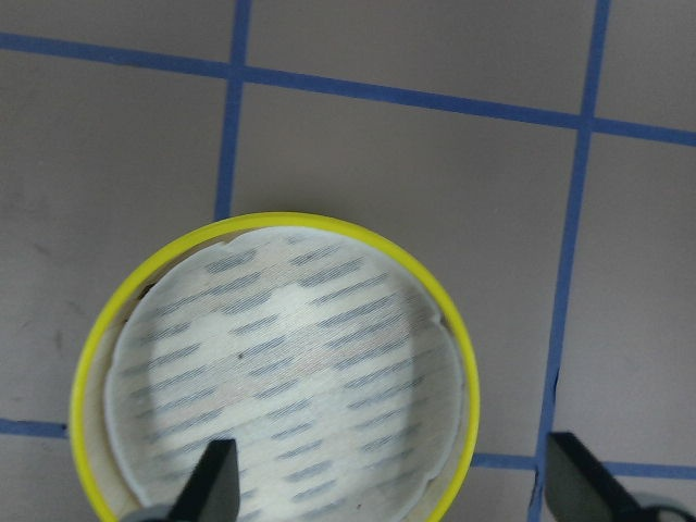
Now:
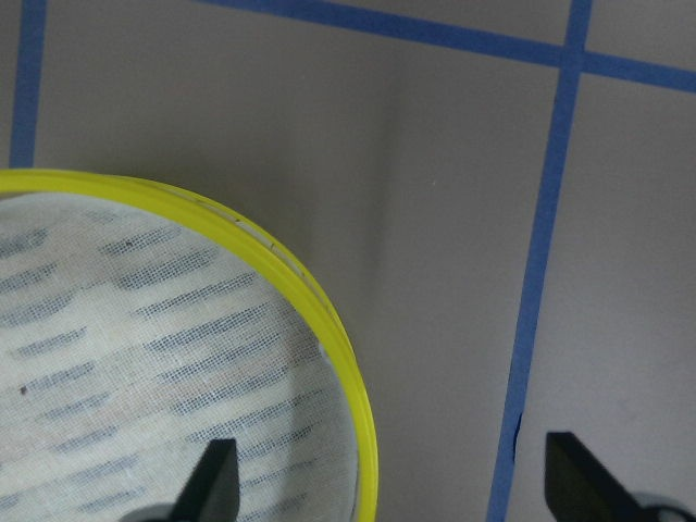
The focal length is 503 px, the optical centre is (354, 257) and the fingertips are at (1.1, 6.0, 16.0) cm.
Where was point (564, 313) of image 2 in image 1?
[585, 298]
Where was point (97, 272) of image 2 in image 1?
[288, 276]
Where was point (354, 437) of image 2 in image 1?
[459, 377]
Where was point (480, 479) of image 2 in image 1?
[531, 415]
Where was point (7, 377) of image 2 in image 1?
[230, 348]
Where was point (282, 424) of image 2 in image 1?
[406, 374]
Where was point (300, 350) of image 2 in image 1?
[418, 323]
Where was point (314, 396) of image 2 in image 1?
[427, 354]
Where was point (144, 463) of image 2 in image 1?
[316, 404]
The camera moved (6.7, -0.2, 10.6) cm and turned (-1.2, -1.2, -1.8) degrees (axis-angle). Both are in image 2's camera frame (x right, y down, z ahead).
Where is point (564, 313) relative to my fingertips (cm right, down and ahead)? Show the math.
In image 1: (585, 298)
Lens distortion: small
Corrected for the turn = (585, 298) rotated by (1.2, 1.2, 1.8) degrees = (596, 295)
Disparity in x = 596 - 564 = 32 px
Pixels from centre = 596 - 354 = 242 px
Depth = (focal length * move right - pixels from centre * move ahead) / disparity = (503 * 6.7 - 242 * 10.6) / 32 = (3370.1 - 2565.2) / 32 = 804.9 / 32 = 25.2 cm
Right of the camera = (x - centre x) * depth / focal length = (564 - 354) * 25.2 / 503 = 10.5 cm
Down from the camera = (y - centre y) * depth / focal length = (313 - 257) * 25.2 / 503 = 2.8 cm
Offset = (right, down, depth) - fingertips = (10.5, 2.8, 25.2) - (1.1, 6.0, 16.0) = (9.4, -3.2, 9.2) cm
Is that point where the fingertips would close? no
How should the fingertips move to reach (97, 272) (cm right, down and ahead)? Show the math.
In image 1: (288, 276)
Lens distortion: small
Corrected for the turn = (288, 276) rotated by (1.2, 1.2, 1.8) degrees = (298, 264)
Disparity in x = 298 - 97 = 201 px
Pixels from centre = 298 - 354 = -56 px
Depth = (focal length * move right - pixels from centre * move ahead) / disparity = (503 * 6.7 - (-56) * 10.6) / 201 = (3370.1 - (-593.6)) / 201 = 3963.7 / 201 = 19.7 cm
Right of the camera = (x - centre x) * depth / focal length = (97 - 354) * 19.7 / 503 = -10.1 cm
Down from the camera = (y - centre y) * depth / focal length = (272 - 257) * 19.7 / 503 = 0.6 cm
Offset = (right, down, depth) - fingertips = (-10.1, 0.6, 19.7) - (1.1, 6.0, 16.0) = (-11.2, -5.4, 3.7) cm
Is that point where the fingertips would close? no
